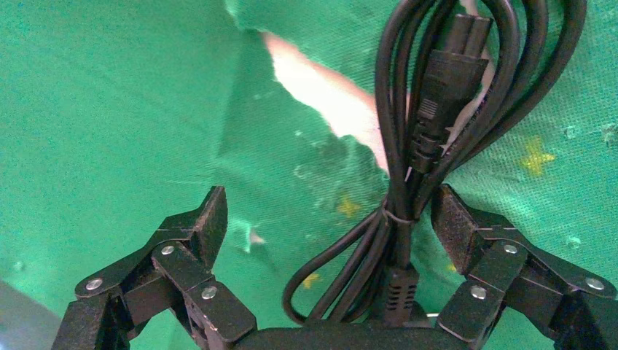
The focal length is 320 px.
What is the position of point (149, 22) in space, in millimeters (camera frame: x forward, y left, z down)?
(157, 80, -78)

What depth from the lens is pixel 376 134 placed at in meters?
0.15

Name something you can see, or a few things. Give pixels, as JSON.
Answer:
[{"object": "power cord", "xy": [408, 175]}]

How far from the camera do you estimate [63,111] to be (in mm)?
199

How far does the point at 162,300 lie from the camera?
0.10 m

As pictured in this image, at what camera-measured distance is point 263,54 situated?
14.9 cm

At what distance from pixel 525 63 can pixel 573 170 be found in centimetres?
5.6

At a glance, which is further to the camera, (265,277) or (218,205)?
(265,277)

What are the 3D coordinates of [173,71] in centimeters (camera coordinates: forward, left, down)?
(16.5, 7.1, -5.6)

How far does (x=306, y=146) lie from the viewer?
0.16 meters

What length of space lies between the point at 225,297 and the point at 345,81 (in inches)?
4.12

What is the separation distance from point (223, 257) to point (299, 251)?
0.06m

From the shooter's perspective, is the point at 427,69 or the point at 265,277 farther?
the point at 265,277

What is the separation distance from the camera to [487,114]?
0.377ft

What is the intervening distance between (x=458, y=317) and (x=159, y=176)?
0.18m

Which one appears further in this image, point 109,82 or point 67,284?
point 67,284

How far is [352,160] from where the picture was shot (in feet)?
0.53

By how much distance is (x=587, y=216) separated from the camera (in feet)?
0.46
